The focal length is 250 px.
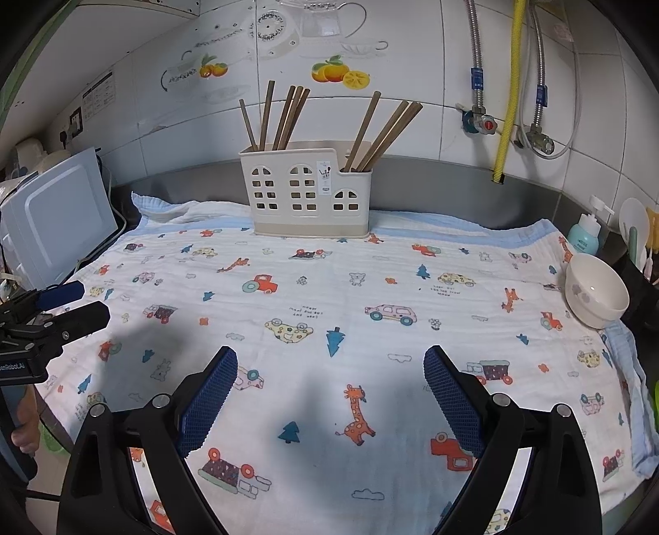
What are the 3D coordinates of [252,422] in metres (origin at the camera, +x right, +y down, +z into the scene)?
(-0.062, 0.115, 0.175)

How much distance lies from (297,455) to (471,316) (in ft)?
0.75

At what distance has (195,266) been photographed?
348 mm

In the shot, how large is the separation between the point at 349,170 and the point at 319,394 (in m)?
0.28

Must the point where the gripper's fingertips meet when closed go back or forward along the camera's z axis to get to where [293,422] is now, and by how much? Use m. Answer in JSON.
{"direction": "forward", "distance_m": 0.047}

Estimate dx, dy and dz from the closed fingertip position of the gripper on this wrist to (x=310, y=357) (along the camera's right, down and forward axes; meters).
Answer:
(-0.018, 0.035, 0.097)

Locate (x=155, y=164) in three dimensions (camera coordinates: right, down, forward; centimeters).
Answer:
(-41.5, -27.7, 45.7)

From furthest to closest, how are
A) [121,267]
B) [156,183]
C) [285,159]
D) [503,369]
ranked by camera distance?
[156,183] → [121,267] → [285,159] → [503,369]

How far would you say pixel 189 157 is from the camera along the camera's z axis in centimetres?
44.6

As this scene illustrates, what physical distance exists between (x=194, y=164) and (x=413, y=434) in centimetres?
59.5

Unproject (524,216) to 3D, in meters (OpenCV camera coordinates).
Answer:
(0.413, -0.134, 0.408)

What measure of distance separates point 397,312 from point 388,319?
0.052 feet

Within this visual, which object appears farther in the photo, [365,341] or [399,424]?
[365,341]

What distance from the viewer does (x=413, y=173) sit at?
40.9cm

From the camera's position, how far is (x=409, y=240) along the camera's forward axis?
0.39m

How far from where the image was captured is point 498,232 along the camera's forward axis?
41.6 cm

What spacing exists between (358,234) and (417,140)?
8.31 inches

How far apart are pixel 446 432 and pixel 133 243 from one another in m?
0.61

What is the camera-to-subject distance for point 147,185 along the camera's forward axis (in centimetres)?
47.3

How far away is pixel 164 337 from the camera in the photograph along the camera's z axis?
9.53 inches

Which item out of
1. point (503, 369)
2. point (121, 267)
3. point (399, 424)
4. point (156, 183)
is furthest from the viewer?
point (156, 183)

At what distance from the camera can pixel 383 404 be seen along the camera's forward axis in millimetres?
187

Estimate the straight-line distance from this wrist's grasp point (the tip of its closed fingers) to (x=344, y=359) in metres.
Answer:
0.10

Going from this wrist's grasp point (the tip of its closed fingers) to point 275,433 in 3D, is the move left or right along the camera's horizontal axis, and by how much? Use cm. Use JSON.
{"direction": "left", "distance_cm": 4.2}

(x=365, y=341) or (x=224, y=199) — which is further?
(x=224, y=199)

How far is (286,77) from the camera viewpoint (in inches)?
13.33

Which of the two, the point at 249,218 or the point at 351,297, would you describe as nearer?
the point at 351,297
